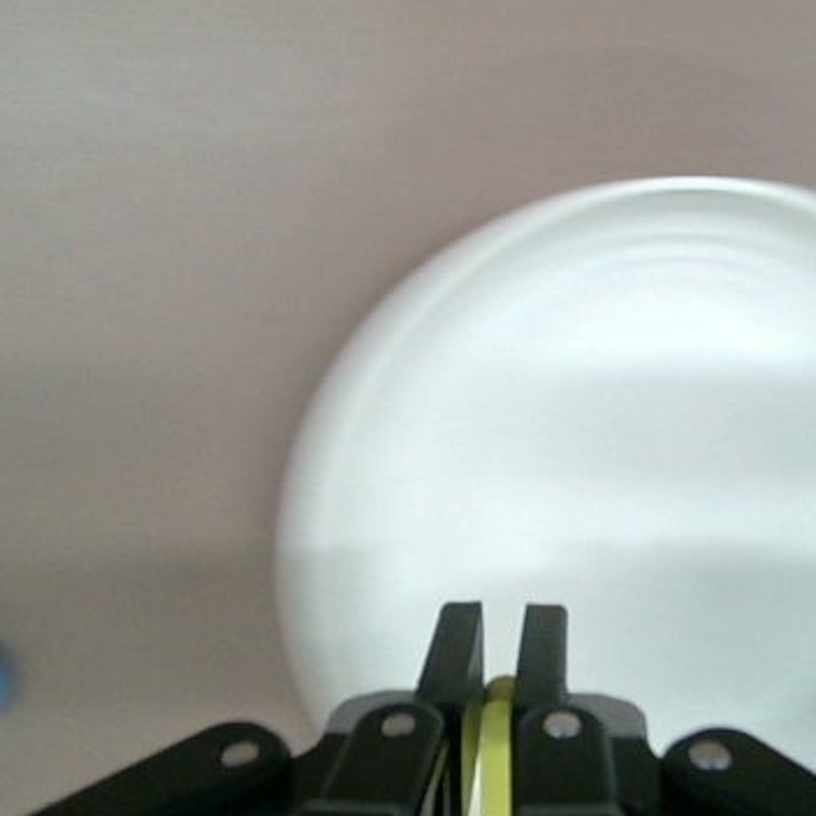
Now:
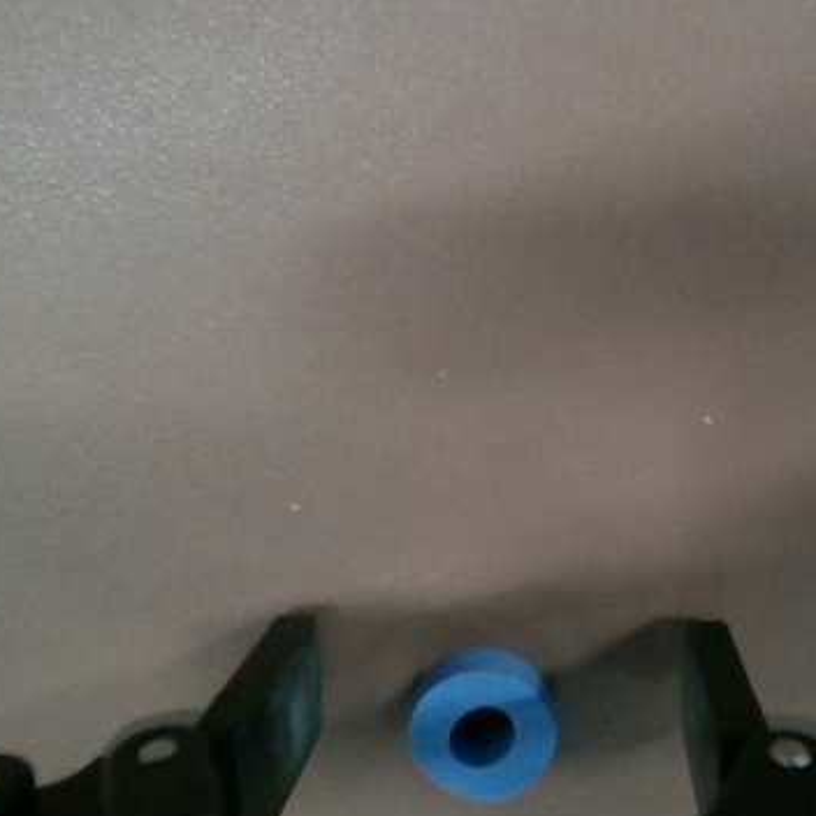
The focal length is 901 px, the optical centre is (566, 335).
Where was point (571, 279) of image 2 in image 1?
[67, 422]
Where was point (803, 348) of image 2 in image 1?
[196, 500]
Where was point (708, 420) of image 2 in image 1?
[130, 527]
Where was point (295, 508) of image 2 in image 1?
out of view
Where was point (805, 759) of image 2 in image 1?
on the gripper
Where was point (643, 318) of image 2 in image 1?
[104, 456]
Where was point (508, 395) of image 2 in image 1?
[12, 479]
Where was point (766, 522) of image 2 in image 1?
[152, 598]
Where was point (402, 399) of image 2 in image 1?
out of view
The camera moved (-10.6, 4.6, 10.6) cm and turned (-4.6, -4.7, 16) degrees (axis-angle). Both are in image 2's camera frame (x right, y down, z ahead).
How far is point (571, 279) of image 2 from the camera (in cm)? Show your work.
Same point in image 1: (67, 422)
Lens distortion: small
With the camera's turn undone = (67, 422) rotated by (4.6, 4.7, -16) degrees = (194, 466)
Disparity in x = 194 − 571 = -377 px
Pixels from centre = 194 − 566 = -372 px
Depth = (focal length × move right − pixels from centre × move ahead) / disparity = (901 × (-10.6) − (-372) × 10.6) / (-377) = (-9550.6 − (-3943.2)) / (-377) = -5607.4 / (-377) = 14.9 cm
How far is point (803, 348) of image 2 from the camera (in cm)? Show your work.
Same point in image 1: (196, 500)
Lens distortion: small
With the camera's turn undone = (196, 500) rotated by (4.6, 4.7, -16) degrees = (331, 505)
Disparity in x = 331 − 803 = -472 px
Pixels from centre = 331 − 566 = -235 px
Depth = (focal length × move right − pixels from centre × move ahead) / disparity = (901 × (-10.6) − (-235) × 10.6) / (-472) = (-9550.6 − (-2491)) / (-472) = -7059.6 / (-472) = 15.0 cm
